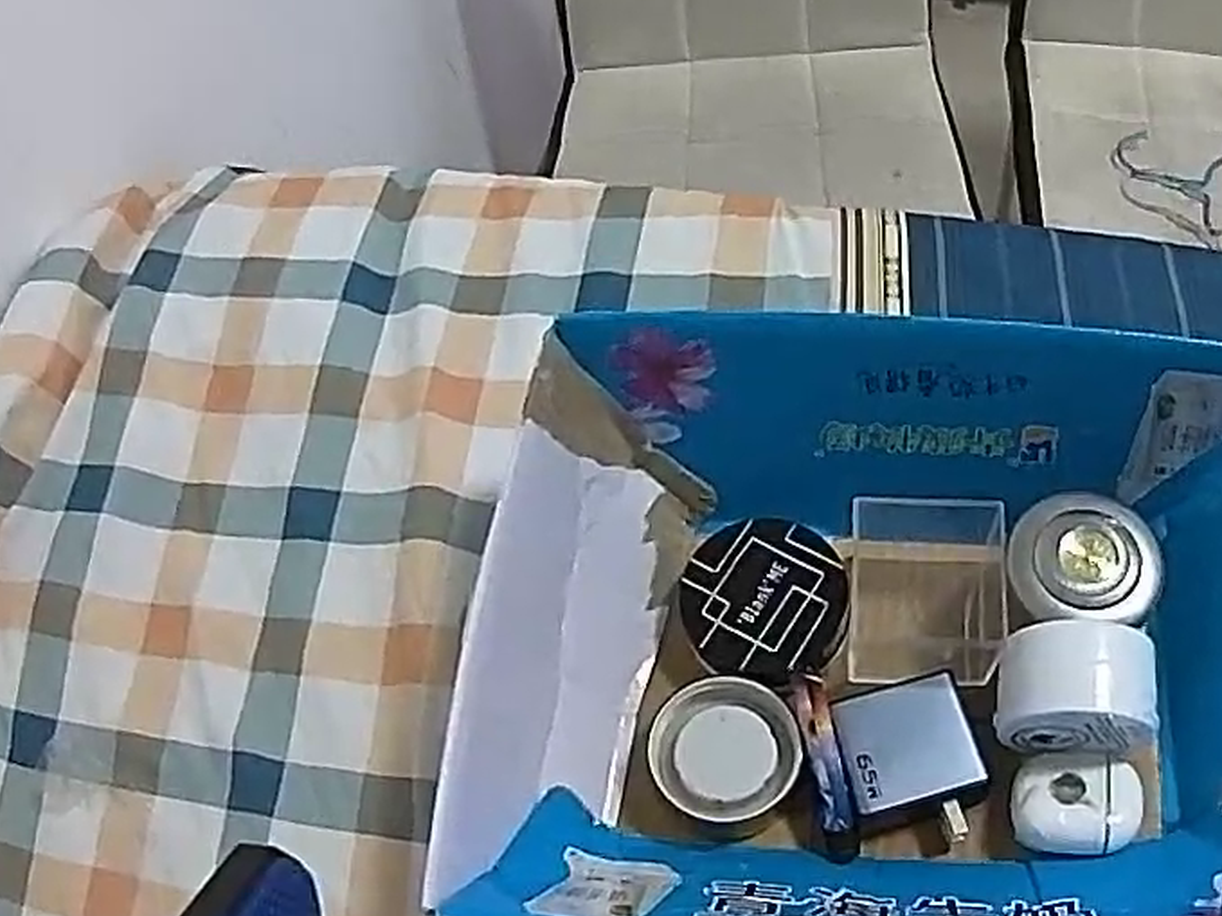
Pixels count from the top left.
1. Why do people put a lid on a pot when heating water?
A lid keeps heat and steam in, so the water boils sooner.
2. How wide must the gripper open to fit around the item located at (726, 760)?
Something like 6.2 centimeters.
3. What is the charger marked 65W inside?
The charger is inside an open cardboard box.
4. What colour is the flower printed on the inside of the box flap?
Pinkish red
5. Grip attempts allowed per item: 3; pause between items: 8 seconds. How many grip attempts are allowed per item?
Up to 3 grip attempts are allowed per item.
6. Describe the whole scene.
An open blue cardboard box sits on a checked cloth and holds several small items, including a black round container, a clear plastic box, a charger and some white and silver round objects. Pale padded chairs stand behind it, and a plain light wall is on the left.
